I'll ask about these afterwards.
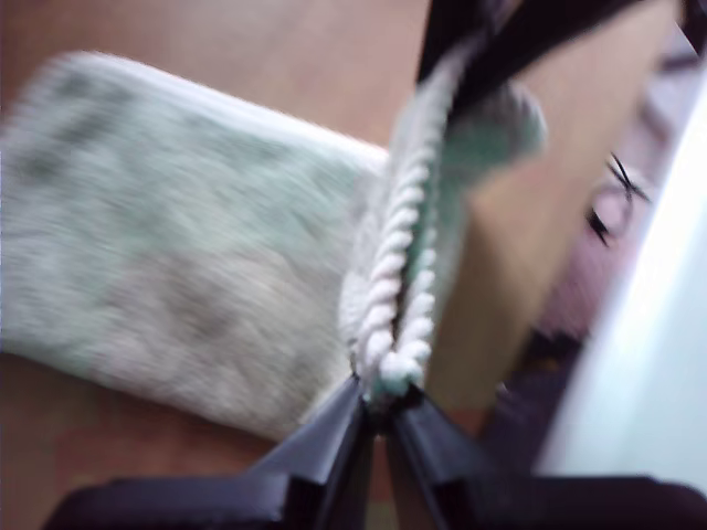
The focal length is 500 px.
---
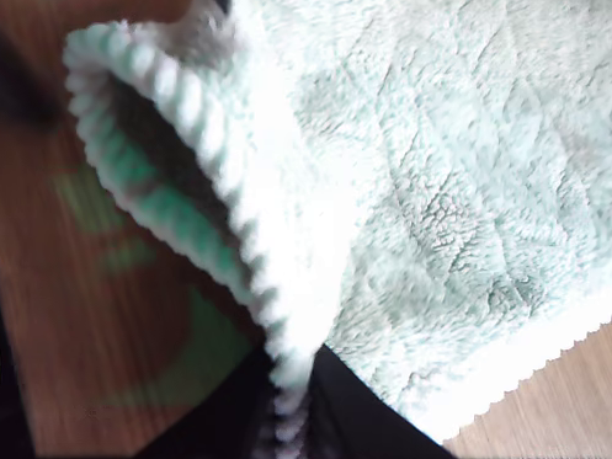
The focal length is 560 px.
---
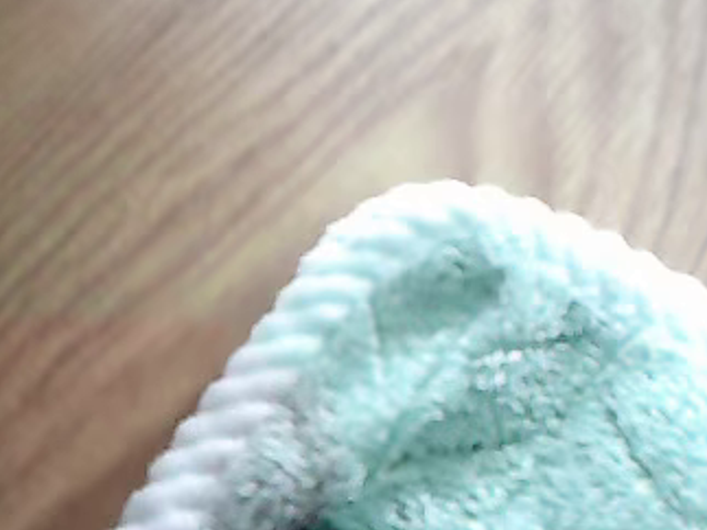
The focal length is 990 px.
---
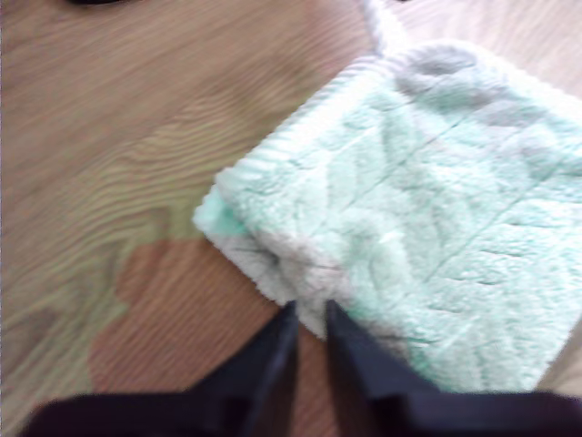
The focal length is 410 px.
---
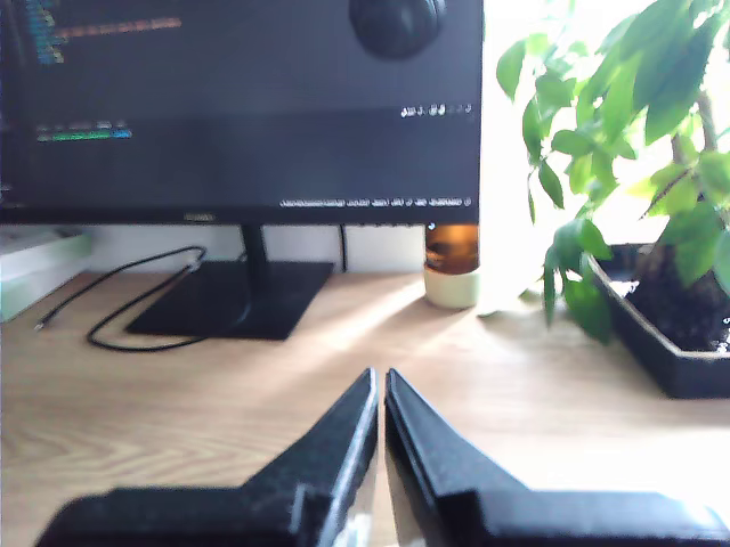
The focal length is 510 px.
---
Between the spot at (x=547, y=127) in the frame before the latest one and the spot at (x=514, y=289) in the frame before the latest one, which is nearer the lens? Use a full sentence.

The nearer one is the spot at (x=514, y=289) in the frame before the latest one.

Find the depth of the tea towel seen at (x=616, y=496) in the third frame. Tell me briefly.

I'd estimate 12.9 centimetres.

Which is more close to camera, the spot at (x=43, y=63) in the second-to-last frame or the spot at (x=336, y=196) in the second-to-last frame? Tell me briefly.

I'd say the spot at (x=336, y=196) in the second-to-last frame.

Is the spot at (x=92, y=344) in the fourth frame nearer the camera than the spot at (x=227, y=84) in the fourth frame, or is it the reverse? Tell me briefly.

Looks like the spot at (x=92, y=344) in the fourth frame.

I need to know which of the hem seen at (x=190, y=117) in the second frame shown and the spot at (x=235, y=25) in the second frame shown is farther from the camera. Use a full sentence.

It would be the spot at (x=235, y=25) in the second frame shown.

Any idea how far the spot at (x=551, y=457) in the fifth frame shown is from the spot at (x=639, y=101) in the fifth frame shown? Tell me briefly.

About 25.0 centimetres apart.

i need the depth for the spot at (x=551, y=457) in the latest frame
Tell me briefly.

Approximately 33.2 centimetres.

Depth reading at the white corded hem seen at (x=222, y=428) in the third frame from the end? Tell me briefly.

Roughly 12.7 centimetres.

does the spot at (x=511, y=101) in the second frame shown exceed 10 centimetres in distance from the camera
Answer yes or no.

yes

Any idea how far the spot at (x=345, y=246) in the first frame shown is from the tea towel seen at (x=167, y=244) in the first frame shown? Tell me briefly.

About 7.3 centimetres.

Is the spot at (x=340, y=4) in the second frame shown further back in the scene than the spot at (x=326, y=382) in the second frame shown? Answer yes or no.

yes

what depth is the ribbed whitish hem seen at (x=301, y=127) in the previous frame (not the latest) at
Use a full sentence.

The camera is 16.8 centimetres from the ribbed whitish hem seen at (x=301, y=127) in the previous frame (not the latest).

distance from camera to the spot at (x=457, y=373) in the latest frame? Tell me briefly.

Maybe 42.2 centimetres.

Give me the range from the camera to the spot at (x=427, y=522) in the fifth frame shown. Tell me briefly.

7.9 centimetres from the camera.

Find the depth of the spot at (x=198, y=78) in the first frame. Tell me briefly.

Approximately 23.5 centimetres.

